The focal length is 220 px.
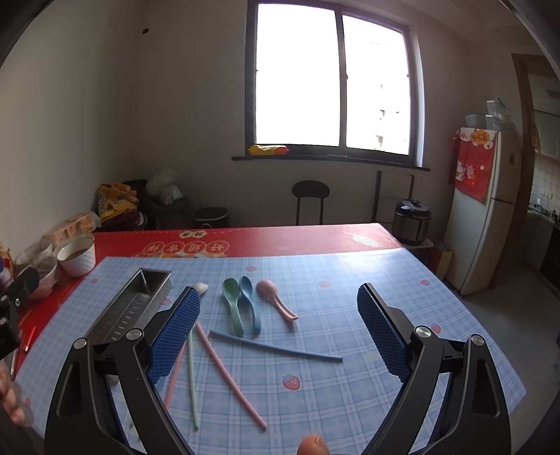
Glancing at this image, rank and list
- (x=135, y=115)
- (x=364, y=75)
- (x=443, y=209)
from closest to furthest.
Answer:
(x=135, y=115)
(x=364, y=75)
(x=443, y=209)

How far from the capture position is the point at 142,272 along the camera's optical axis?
43.9 cm

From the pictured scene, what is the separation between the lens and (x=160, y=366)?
64mm

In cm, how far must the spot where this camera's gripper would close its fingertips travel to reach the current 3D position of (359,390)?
24.2

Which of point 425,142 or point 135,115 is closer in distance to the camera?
point 135,115

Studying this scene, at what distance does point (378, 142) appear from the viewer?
4.884 ft

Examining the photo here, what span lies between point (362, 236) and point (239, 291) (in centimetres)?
47.0

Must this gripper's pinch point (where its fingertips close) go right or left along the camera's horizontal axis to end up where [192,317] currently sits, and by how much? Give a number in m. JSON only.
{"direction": "left", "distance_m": 0.045}

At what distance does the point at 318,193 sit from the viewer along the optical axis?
136.2 centimetres

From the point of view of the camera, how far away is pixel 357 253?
1.929 feet

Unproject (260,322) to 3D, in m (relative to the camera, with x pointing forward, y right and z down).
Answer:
(0.359, -0.027, 0.158)

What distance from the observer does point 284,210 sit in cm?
148.5

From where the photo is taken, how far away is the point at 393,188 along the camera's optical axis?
1.484 m

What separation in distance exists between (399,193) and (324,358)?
1.596 m

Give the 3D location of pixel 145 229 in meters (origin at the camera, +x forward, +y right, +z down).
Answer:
(1.056, -0.732, -0.020)

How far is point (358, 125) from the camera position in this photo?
4.685 feet

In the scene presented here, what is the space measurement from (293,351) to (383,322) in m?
0.271

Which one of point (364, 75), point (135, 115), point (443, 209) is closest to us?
point (135, 115)

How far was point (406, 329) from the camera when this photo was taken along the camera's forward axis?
0.228 ft

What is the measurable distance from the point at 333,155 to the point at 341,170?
0.123 m

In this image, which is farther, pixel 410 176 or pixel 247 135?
pixel 410 176

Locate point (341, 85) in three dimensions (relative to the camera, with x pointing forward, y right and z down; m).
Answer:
(1.283, 0.483, -1.087)

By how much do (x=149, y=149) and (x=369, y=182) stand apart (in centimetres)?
159.7

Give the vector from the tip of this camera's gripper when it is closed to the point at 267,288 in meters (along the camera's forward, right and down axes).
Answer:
(0.306, -0.018, 0.078)

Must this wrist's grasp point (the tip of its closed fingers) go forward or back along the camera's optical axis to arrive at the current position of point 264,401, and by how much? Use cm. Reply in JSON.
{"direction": "forward", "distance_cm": 9.6}

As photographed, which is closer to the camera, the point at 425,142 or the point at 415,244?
the point at 415,244

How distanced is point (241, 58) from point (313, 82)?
0.538 metres
